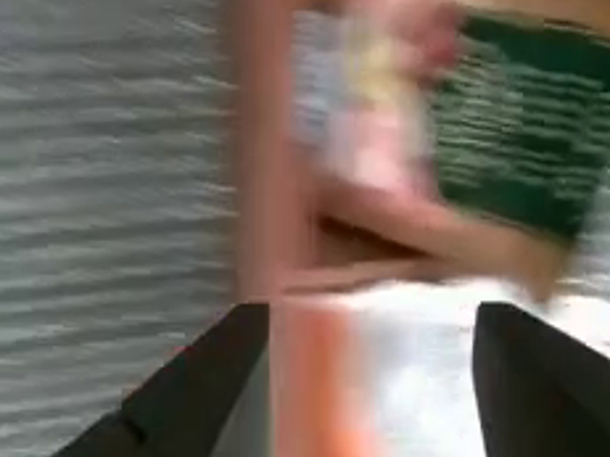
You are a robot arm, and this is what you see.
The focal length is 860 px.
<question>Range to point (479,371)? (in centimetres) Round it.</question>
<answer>10 centimetres.</answer>
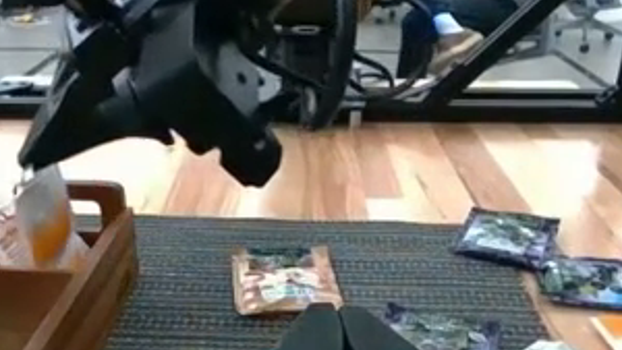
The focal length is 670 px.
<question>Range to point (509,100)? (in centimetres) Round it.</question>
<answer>76 centimetres.</answer>
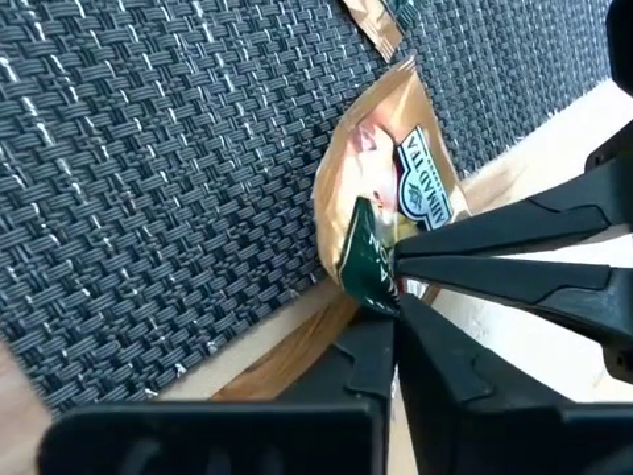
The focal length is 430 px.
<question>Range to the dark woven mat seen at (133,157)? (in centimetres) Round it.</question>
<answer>11 centimetres.</answer>
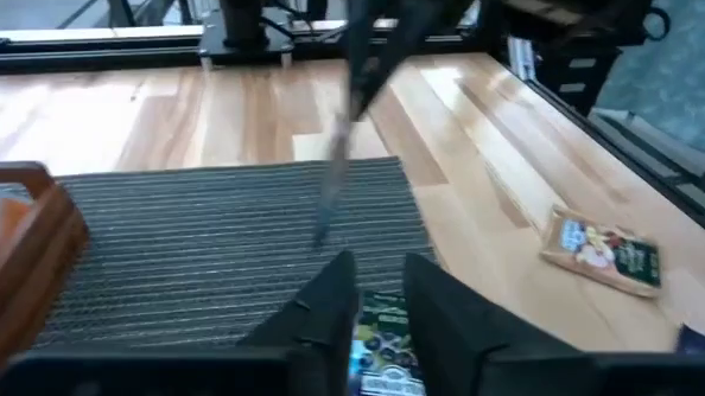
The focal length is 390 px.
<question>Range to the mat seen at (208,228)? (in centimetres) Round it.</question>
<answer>29 centimetres.</answer>
